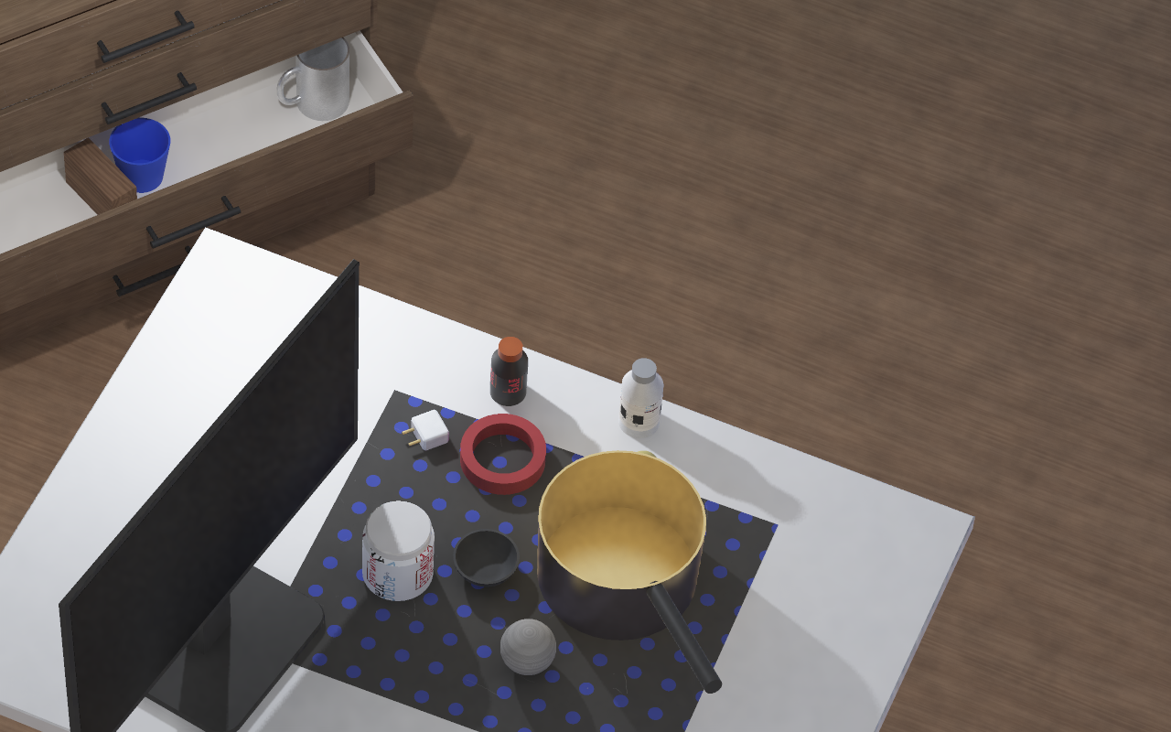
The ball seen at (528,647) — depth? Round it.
5.1 m

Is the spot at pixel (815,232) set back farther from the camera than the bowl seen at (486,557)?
Yes

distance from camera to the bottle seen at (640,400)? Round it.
5.3 m

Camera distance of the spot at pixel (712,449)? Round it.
5.3 m

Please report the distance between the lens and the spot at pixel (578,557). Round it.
5.2 m

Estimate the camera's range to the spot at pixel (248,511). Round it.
5.0 m

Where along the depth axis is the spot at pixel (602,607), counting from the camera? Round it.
5.1 m

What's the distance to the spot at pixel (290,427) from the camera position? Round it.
5.0 m

